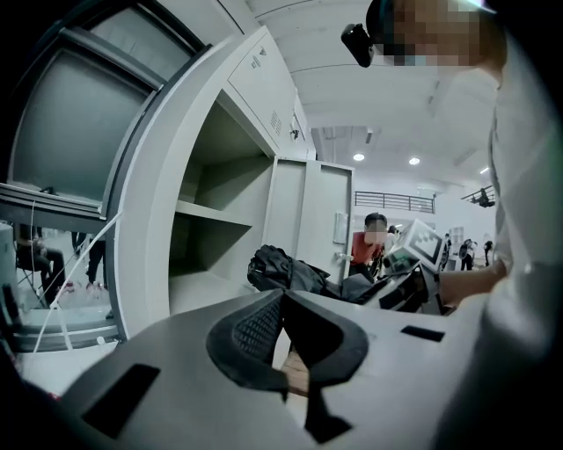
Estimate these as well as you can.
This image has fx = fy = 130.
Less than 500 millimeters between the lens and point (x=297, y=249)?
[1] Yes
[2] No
1
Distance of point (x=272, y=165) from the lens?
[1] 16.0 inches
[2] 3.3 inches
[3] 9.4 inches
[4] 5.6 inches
1
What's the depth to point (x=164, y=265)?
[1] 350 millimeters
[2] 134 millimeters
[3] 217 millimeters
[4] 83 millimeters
2
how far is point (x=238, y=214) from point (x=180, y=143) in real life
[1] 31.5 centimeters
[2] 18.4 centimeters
1
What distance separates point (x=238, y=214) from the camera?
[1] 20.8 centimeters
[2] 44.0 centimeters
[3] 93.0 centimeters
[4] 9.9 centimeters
2
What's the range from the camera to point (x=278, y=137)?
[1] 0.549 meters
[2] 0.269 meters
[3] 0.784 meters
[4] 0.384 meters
4
